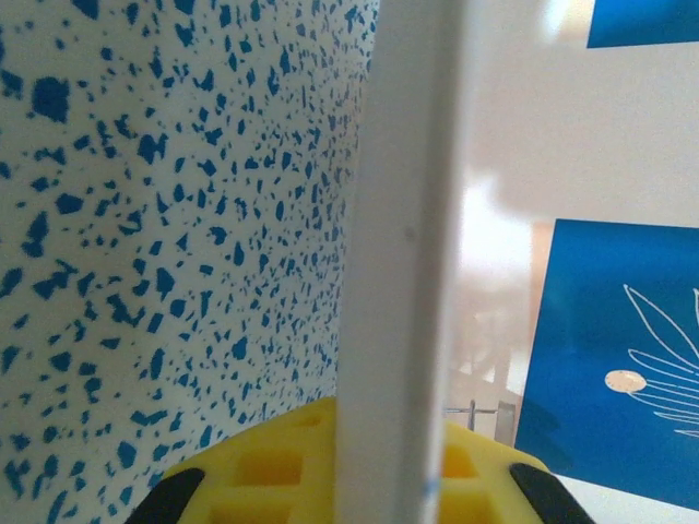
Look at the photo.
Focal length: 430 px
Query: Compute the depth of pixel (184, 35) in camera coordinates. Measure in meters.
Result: 0.093
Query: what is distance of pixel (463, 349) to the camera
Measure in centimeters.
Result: 46.8
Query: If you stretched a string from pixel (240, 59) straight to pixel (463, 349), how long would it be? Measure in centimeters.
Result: 41.5
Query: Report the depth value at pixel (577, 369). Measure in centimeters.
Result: 42.9
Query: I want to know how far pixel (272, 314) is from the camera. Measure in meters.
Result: 0.146
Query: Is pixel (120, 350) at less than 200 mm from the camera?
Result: Yes
